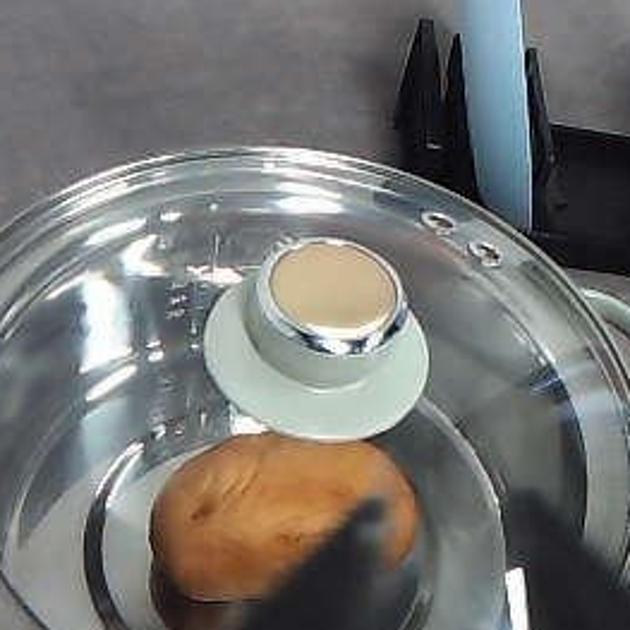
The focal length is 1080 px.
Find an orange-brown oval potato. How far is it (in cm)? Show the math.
Location: (245, 513)
Edge pixels: (153, 538), (405, 480)
Span in pixels = √((405 - 153)² + (538 - 480)²) = 259 px
Real span ≈ 9.0 cm
Depth = focal length · real span / span in pixels = 1080 · 9.0 / 259 = 37.5 cm
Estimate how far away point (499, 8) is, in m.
0.503
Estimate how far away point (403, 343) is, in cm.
34.3
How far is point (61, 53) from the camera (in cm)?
67.0
